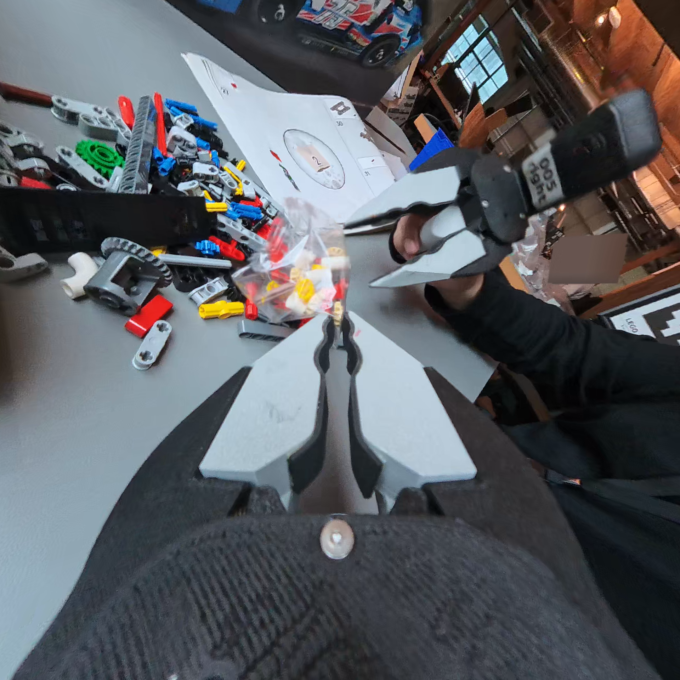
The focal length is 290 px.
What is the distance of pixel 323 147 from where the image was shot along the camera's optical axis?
14.08 inches

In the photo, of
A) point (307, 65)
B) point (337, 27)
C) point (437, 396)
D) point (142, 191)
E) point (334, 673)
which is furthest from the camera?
point (307, 65)

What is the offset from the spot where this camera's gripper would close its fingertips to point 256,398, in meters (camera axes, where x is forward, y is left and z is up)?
(-0.069, 0.024, -0.032)

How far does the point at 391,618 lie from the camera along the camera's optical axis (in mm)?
41

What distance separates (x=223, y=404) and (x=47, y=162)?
14.7cm

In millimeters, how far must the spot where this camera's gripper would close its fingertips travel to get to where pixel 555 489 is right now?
363

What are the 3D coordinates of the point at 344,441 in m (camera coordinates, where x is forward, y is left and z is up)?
(0.189, -0.003, -0.067)

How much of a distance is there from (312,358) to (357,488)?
0.120m

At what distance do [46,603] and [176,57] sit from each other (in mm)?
363

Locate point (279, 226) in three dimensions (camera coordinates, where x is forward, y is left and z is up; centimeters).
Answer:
(14.0, 3.0, 5.5)

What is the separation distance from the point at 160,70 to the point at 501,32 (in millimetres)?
7446

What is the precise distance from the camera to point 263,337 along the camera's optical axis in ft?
0.573

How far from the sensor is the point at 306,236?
0.141 m

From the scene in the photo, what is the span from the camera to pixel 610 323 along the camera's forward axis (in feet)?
2.786

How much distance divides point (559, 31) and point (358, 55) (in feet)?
24.480

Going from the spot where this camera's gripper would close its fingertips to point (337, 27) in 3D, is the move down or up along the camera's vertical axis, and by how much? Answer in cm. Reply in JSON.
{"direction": "up", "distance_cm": 36.5}

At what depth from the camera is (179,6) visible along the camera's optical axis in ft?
0.916

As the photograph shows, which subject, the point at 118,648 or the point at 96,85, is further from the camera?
the point at 96,85

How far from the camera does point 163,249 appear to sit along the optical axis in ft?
0.497

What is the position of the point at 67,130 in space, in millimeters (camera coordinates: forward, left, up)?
(150, 143, 110)

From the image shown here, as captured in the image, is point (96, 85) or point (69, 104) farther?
point (96, 85)

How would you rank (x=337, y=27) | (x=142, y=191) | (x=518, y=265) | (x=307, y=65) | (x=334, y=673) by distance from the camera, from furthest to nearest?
(x=518, y=265) → (x=307, y=65) → (x=337, y=27) → (x=142, y=191) → (x=334, y=673)

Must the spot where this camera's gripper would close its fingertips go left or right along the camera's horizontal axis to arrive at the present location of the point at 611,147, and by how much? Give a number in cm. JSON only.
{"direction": "right", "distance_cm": 15.9}

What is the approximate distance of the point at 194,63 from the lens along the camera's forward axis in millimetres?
257

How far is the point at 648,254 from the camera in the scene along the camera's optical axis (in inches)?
192.99

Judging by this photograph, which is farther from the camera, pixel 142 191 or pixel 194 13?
pixel 194 13

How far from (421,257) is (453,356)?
22.5 cm
